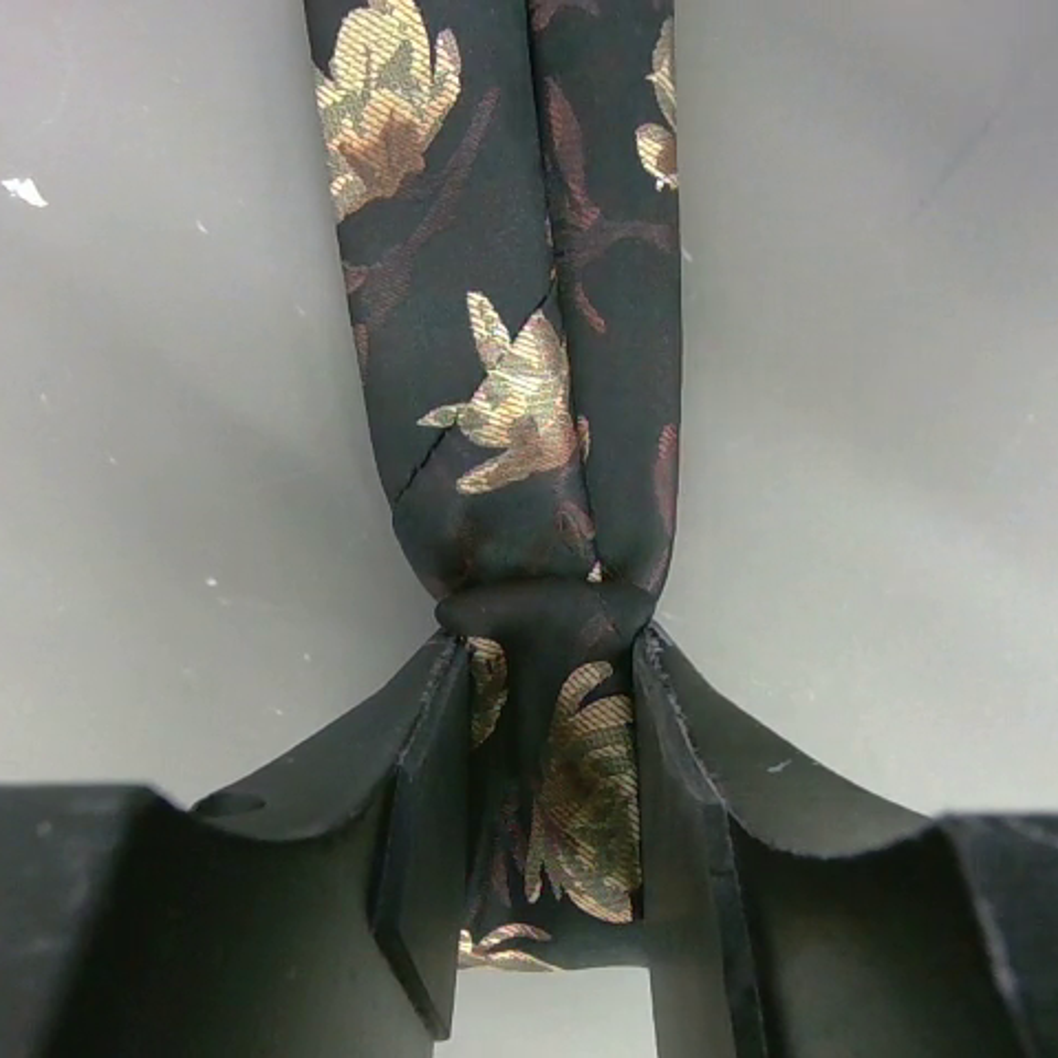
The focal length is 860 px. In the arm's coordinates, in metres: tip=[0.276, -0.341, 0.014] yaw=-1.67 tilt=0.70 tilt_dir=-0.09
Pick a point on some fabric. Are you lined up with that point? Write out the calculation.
Fabric: pixel (503, 144)
Where the gripper would land if lowered straight down: (552, 641)
Offset right in the picture ≈ -0.007 m
Offset up in the picture ≈ 0.078 m
Picture right, in the arm's axes = (cos(yaw), sin(yaw)) = (cos(-1.67), sin(-1.67)) = (-0.099, -0.995)
Picture up, in the arm's axes = (-sin(yaw), cos(yaw)) = (0.995, -0.099)
Move = offset right × picture right + offset up × picture up = -0.007 × (-0.099, -0.995) + 0.078 × (0.995, -0.099) = (0.078, -0.001) m
Goal = tip + move = (0.276, -0.341) + (0.078, -0.001) = (0.354, -0.342) m
Length of the move = √(0.078² + (-0.001)²) = 0.078 m
Lined up (within 0.02 m)? 0.078 ≥ 0.02, so no
